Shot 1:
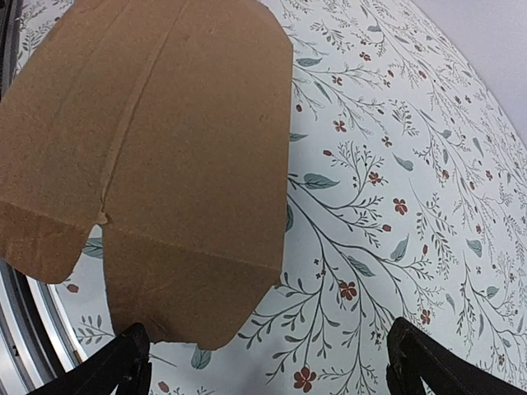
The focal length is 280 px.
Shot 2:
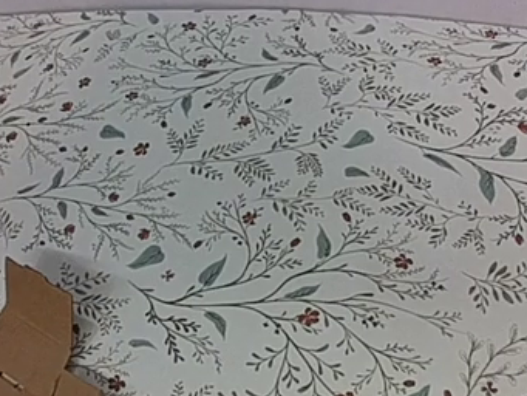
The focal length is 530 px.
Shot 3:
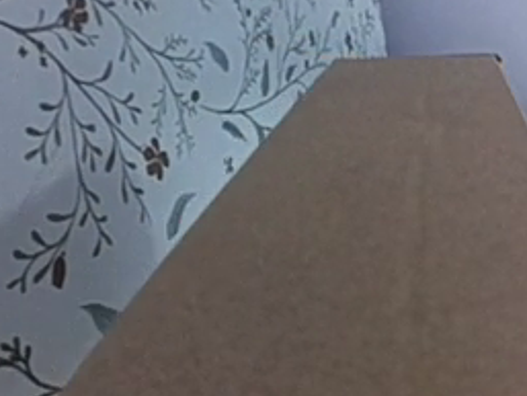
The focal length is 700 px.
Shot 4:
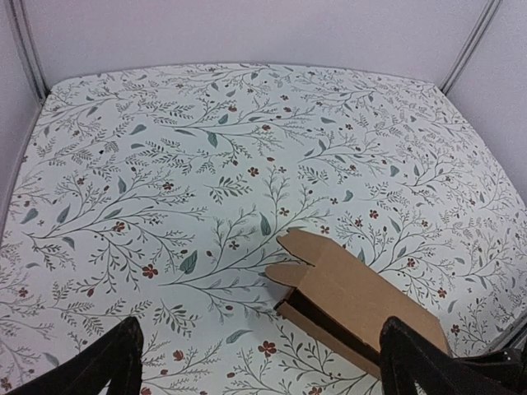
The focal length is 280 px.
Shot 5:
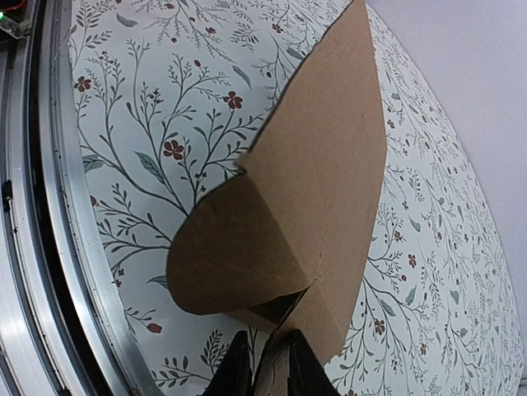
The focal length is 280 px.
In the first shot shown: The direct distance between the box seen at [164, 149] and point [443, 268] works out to 0.261 m.
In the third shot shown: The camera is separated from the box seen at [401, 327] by 0.060 m.
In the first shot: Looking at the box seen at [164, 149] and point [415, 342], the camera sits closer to point [415, 342].
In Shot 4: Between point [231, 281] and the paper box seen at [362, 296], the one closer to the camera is the paper box seen at [362, 296].
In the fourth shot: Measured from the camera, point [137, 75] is 0.526 m away.
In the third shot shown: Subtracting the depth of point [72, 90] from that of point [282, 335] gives -0.180 m.
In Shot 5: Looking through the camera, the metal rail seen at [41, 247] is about 0.131 m away.
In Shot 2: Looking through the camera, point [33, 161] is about 0.534 m away.
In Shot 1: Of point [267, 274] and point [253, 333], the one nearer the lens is point [267, 274].
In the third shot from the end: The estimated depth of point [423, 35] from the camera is 0.735 m.
